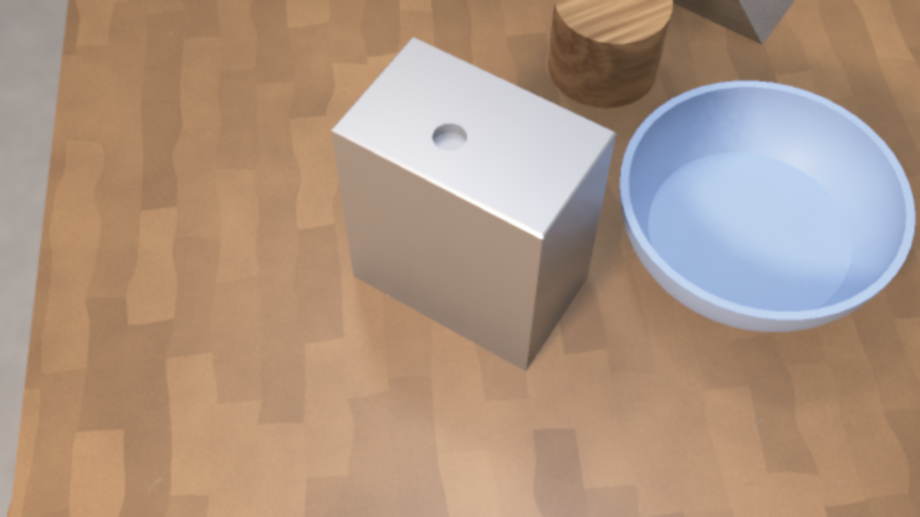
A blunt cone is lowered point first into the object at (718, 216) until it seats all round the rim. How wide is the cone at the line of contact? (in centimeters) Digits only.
8

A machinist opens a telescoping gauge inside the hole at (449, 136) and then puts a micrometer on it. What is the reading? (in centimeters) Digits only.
1

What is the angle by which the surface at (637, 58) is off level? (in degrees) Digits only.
90

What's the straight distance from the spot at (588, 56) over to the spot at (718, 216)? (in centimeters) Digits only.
7

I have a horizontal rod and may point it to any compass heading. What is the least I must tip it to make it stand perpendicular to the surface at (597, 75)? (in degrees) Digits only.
0

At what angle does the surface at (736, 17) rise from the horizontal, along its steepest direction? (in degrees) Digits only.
90

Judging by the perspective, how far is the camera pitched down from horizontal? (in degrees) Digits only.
58

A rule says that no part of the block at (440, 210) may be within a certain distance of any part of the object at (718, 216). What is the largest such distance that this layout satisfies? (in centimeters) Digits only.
1

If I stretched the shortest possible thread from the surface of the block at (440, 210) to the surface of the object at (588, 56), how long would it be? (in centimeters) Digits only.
6

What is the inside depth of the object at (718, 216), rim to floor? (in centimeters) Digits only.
2

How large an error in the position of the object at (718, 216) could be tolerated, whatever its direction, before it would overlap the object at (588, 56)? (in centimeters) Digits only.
2

